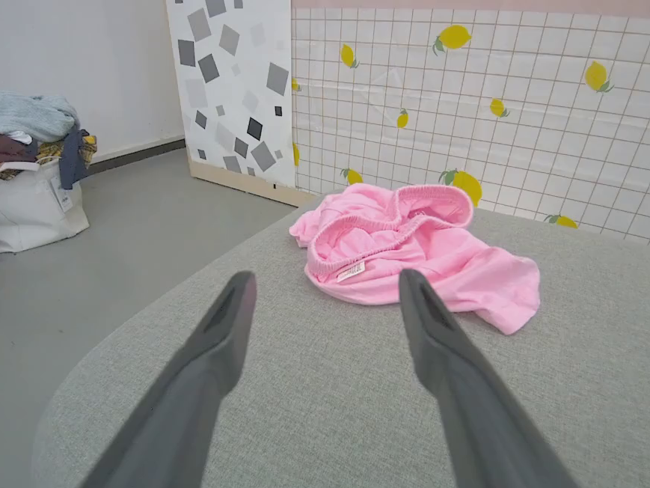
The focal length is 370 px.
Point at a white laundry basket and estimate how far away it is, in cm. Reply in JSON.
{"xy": [8, 201], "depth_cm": 103.4}
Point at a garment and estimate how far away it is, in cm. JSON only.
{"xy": [413, 251], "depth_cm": 33.3}
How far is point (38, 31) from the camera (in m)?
1.306
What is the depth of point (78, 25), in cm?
139.7
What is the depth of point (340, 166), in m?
1.158
